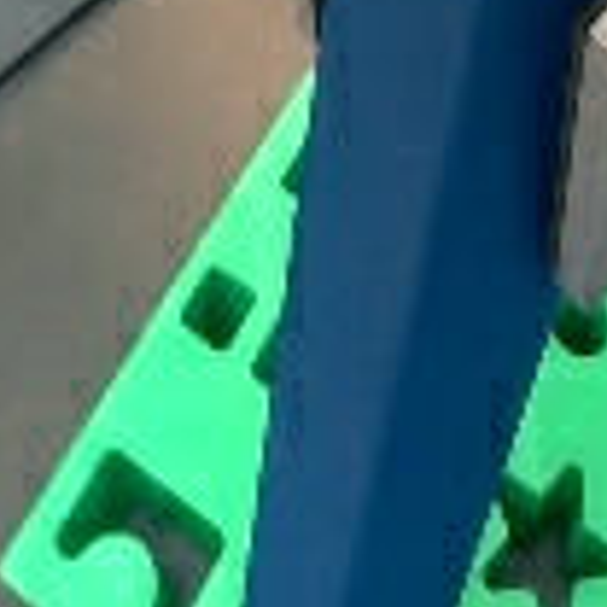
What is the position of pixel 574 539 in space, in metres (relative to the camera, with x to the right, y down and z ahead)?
(0.116, 0.076, 0.380)

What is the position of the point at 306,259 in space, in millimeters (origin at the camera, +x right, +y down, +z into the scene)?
(1, -6, 162)

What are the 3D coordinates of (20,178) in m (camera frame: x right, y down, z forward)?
(-0.151, -0.051, 0.514)

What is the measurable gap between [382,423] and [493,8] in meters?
0.06

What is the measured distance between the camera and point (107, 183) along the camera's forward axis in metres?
0.51

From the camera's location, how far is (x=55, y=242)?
49.7 centimetres

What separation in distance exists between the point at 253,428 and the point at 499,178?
10.40 inches

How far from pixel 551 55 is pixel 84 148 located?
0.42 metres

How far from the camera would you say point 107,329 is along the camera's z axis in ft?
1.56

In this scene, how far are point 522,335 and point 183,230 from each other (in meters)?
0.35

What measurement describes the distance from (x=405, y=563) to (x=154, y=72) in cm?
39.3

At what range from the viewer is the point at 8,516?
441 millimetres

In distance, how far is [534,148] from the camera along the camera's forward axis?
0.448ft

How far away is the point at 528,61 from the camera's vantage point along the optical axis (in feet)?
0.42

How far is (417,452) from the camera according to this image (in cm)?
16.6

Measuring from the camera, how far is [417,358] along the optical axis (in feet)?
0.50

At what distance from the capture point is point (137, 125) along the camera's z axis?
52.2 centimetres

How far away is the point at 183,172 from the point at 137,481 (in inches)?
5.91
